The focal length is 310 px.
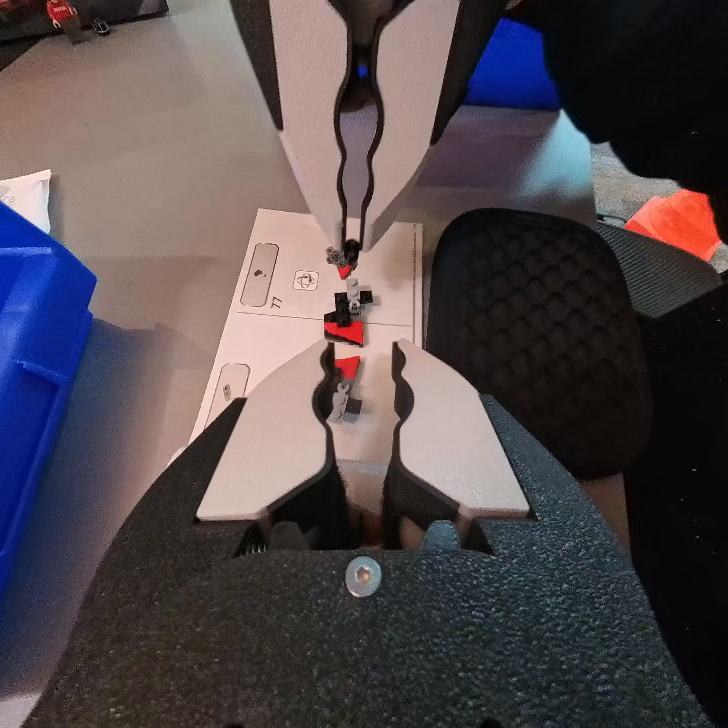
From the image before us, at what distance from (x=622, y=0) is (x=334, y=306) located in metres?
0.219

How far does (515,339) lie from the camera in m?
0.180

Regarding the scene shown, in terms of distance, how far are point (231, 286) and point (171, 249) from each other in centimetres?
5.7

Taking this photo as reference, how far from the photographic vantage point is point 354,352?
19.1 centimetres

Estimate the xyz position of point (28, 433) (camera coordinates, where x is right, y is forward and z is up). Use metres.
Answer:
(-0.147, 0.133, -0.030)

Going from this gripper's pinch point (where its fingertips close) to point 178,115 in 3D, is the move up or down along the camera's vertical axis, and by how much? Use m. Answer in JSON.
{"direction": "up", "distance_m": 0.218}

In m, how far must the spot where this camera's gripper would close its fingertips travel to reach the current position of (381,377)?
0.045

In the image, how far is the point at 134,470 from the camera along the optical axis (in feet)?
0.527

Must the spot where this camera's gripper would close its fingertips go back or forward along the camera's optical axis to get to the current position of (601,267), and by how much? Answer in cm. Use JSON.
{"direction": "forward", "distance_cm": 5.7}

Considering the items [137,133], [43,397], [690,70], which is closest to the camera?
[43,397]

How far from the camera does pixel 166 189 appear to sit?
242 millimetres

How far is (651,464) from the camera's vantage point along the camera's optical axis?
163 mm

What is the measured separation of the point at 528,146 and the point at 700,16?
128 millimetres

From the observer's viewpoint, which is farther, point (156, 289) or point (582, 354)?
point (156, 289)

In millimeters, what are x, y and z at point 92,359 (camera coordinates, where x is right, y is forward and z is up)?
(-164, 184, 3)

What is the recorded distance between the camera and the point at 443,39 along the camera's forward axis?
110mm

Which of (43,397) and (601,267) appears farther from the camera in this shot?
(601,267)

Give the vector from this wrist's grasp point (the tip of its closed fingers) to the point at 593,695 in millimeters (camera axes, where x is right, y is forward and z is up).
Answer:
(29, -106, -50)

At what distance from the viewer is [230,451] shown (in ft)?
0.253

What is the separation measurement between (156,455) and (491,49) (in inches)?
15.35

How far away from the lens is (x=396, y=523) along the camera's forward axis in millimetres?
150

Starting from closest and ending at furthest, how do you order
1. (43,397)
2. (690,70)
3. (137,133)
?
(43,397) → (690,70) → (137,133)

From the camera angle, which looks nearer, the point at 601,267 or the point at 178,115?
the point at 601,267

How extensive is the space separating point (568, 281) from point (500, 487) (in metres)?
0.184

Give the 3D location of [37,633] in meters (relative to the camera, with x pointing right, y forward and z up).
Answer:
(-0.142, 0.133, -0.117)

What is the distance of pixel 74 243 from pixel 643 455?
0.387m

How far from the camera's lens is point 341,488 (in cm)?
15.7
